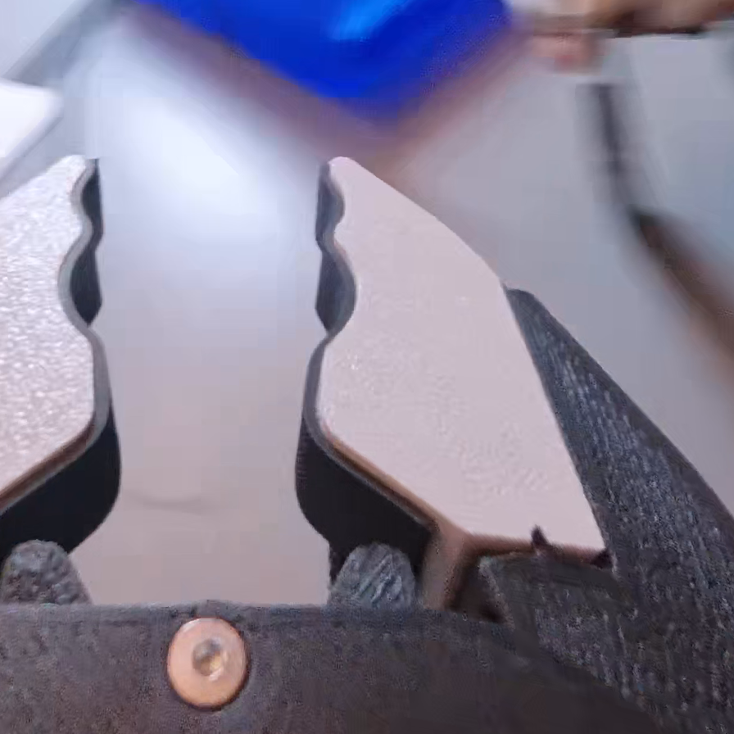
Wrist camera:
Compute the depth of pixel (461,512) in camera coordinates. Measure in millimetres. 73 millimetres
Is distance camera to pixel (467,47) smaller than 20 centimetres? No
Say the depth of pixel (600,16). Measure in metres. 0.168 metres
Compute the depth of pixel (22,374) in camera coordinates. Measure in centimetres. 7.4 centimetres
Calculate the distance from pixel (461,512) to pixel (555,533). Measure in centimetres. 0.9 centimetres
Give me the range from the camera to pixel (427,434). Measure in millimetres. 79 millimetres
